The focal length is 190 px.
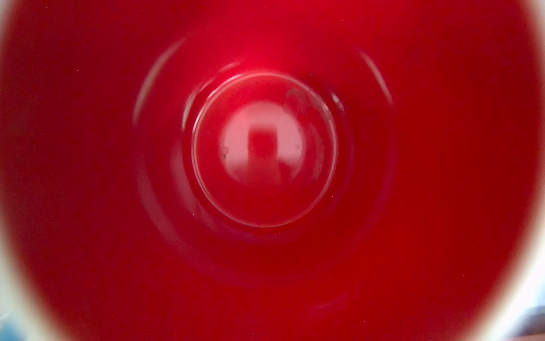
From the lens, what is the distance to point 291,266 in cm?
6.9

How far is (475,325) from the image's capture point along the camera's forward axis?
42mm

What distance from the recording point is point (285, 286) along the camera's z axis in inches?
2.74

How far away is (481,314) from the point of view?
0.04 meters

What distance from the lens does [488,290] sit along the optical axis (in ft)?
0.13

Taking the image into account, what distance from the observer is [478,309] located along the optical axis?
38mm

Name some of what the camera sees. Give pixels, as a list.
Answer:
- red-inside mug [265, 148]
